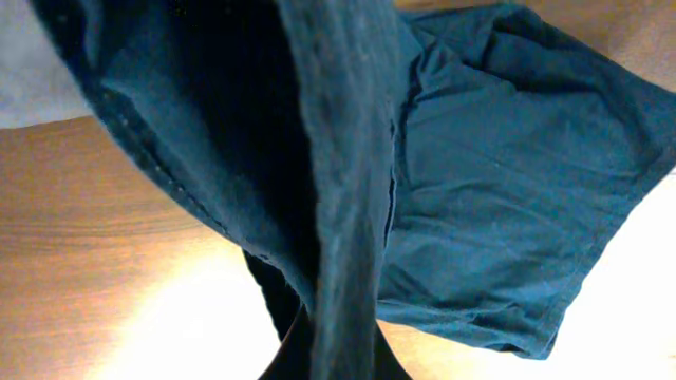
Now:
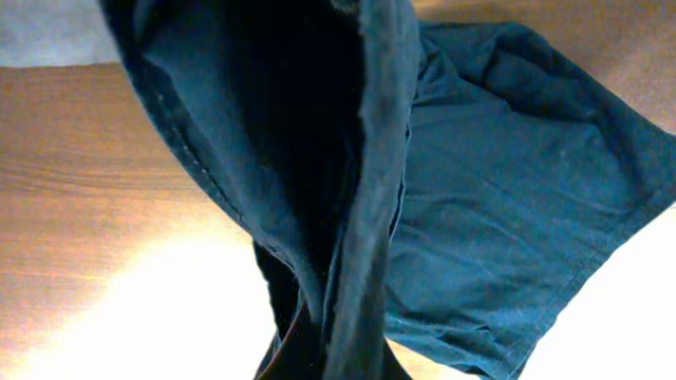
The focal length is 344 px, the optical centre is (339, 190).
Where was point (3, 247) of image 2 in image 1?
[30, 310]
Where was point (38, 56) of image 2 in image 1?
[39, 113]
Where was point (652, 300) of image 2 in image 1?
out of view
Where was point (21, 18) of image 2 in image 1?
[17, 78]
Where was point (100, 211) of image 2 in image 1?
[126, 260]
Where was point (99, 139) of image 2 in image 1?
[114, 188]
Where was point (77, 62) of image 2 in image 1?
[79, 113]
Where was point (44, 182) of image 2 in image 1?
[63, 239]
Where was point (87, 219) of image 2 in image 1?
[112, 269]
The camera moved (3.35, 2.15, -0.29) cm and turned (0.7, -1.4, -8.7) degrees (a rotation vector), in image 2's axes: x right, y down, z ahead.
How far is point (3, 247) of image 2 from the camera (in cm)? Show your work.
Match in image 1: (30, 310)
Lens distortion: small
Without the rotation = (30, 310) rotated by (-0.7, 1.4, 8.7) degrees = (29, 265)
Shift in x = 29 - 3 = 26 px
Pixels from centre = 29 - 339 = -310 px
Depth = (focal length * move right - pixels from centre * move ahead) / shift = (344 * 3.35 - (-310) * (-0.29)) / 26 = (1152.4 - 89.9) / 26 = 1062.5 / 26 = 40.9 cm
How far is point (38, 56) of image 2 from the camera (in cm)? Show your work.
Match in image 1: (39, 113)
Lens distortion: small
Without the rotation = (39, 113) rotated by (-0.7, 1.4, 8.7) degrees = (69, 76)
Shift in x = 69 - 38 = 31 px
Pixels from centre = 69 - 339 = -270 px
Depth = (focal length * move right - pixels from centre * move ahead) / shift = (344 * 3.35 - (-270) * (-0.29)) / 31 = (1152.4 - 78.3) / 31 = 1074.1 / 31 = 34.6 cm
